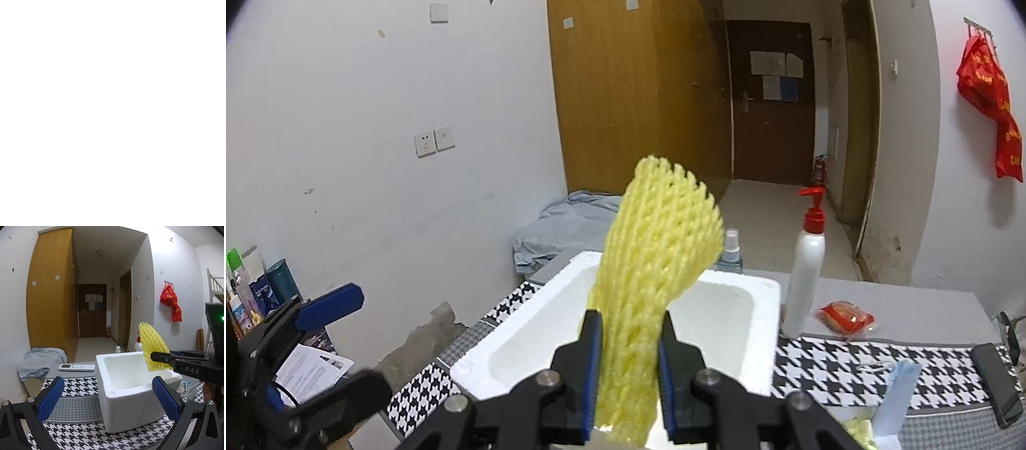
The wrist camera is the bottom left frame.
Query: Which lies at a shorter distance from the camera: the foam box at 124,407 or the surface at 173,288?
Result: Pretty sure it's the foam box at 124,407.
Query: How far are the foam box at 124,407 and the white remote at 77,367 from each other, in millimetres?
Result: About 396 millimetres, straight-line.
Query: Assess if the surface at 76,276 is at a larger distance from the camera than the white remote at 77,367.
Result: Yes
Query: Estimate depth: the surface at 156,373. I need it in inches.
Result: The depth is 10.6 inches.
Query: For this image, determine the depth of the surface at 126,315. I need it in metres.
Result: Around 2.936 metres.
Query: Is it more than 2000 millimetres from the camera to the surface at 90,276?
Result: Yes
